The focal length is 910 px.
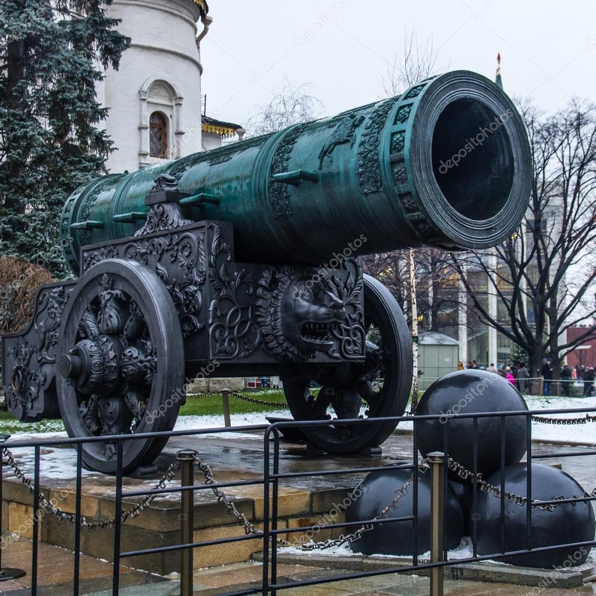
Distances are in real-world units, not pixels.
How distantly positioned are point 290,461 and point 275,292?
1487 millimetres

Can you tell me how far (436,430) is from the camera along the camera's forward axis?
18.1 ft

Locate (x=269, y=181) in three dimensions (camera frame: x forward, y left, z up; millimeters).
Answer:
(6117, 195, 785)

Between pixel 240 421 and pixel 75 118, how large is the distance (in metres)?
11.3

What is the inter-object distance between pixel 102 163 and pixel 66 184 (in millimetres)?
1222

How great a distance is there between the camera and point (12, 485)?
650 centimetres

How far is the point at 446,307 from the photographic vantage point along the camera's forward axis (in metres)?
39.0

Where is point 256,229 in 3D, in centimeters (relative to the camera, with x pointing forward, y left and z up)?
(627, 29, 47)

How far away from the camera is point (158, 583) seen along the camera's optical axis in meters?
4.79

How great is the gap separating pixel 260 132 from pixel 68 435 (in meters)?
22.0

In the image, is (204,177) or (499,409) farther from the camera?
(204,177)

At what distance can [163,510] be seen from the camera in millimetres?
5031

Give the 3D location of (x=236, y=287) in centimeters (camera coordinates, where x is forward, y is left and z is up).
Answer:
(634, 43, 7)

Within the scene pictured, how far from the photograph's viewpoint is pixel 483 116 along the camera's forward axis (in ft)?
17.9

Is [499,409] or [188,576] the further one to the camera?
[499,409]

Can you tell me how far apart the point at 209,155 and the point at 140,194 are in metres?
0.77

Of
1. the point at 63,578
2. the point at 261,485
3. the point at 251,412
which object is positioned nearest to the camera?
the point at 63,578

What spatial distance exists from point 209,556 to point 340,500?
3.43ft

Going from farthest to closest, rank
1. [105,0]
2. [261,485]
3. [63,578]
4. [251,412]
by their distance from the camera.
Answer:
[105,0] → [251,412] → [261,485] → [63,578]

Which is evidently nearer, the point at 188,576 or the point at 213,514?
the point at 188,576

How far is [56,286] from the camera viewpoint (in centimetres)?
757

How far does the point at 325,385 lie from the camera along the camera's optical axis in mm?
7629

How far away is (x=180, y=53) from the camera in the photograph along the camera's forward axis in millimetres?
29297
